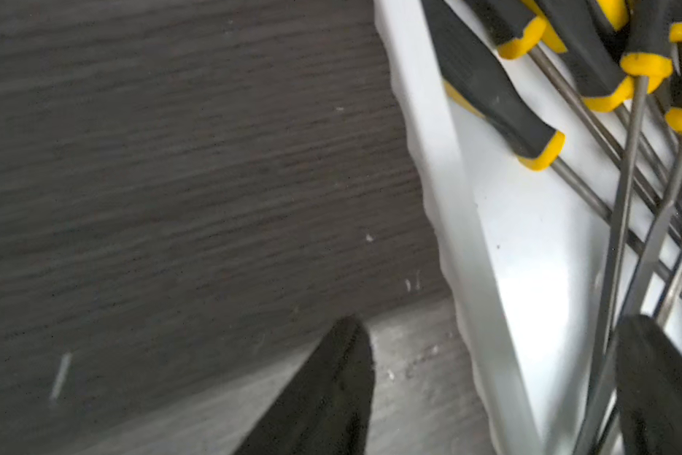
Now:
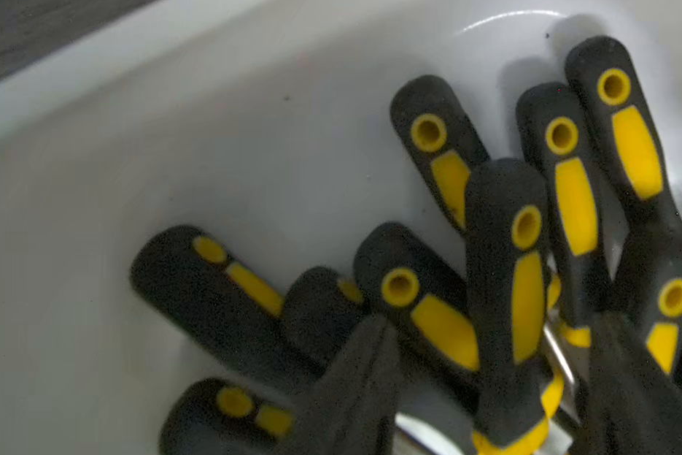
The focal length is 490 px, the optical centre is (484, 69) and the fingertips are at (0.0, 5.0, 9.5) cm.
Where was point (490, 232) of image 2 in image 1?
out of view
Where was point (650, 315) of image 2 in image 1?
out of view
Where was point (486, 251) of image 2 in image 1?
out of view
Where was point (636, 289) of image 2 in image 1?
out of view
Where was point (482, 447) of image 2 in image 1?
[634, 61]
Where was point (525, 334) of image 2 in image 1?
out of view
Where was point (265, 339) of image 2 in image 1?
out of view
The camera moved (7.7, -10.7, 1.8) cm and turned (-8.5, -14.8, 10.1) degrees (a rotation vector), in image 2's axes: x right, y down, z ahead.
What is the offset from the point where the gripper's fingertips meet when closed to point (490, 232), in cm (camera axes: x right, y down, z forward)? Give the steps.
Match in image 1: out of view, so can't triangulate
Estimated depth ≈ 10.0 cm
Right of the camera ≈ 0.1 cm
Down from the camera ≈ 3.1 cm
Offset = (right, down, depth) − fingertips = (0.1, 3.1, 10.0) − (0.0, 5.0, 9.5) = (0.1, -1.9, 0.5) cm
Between the fingers? maybe
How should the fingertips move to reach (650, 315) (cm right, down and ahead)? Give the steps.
Match in image 1: out of view, so can't triangulate
Estimated depth ≈ 10.3 cm
Right of the camera ≈ 3.5 cm
Down from the camera ≈ 4.8 cm
Offset = (right, down, depth) − fingertips = (3.5, 4.8, 10.3) − (0.0, 5.0, 9.5) = (3.5, -0.2, 0.8) cm
Between the fingers? maybe
